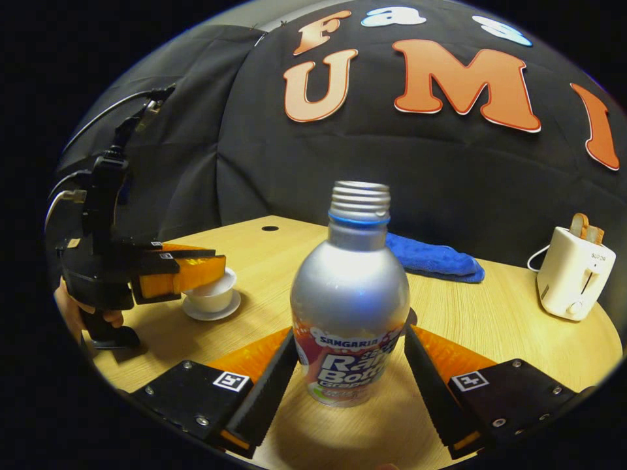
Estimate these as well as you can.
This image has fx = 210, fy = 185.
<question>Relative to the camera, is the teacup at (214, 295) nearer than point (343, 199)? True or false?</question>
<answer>False.</answer>
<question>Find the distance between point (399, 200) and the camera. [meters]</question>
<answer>0.484</answer>
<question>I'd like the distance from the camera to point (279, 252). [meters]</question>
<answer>0.476</answer>
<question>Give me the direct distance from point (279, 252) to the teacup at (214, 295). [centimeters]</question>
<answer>26.0</answer>
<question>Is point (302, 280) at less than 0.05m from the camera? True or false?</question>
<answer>False.</answer>
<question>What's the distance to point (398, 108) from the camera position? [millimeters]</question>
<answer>383</answer>
